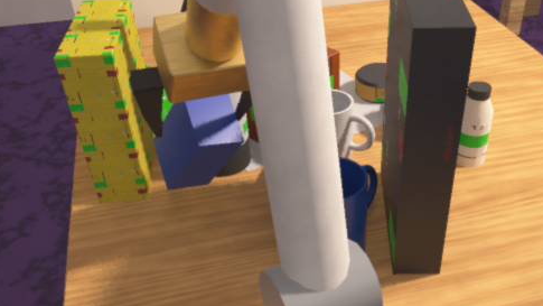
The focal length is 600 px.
Prompt: Which is further into the scene, the bottle located at (475, 124) or point (392, 255)?
Response: the bottle located at (475, 124)

Prompt: Can you tell if the block located at (197, 141) is more than 100 cm away from the camera? Write 1 for yes and 0 for no.
Response: 0

Prompt: What's the range from the camera to point (224, 156)?
Response: 66.6 cm

Prompt: I'd like to know which is nearer the camera: point (254, 137) or the box located at (108, 98).
Response: the box located at (108, 98)

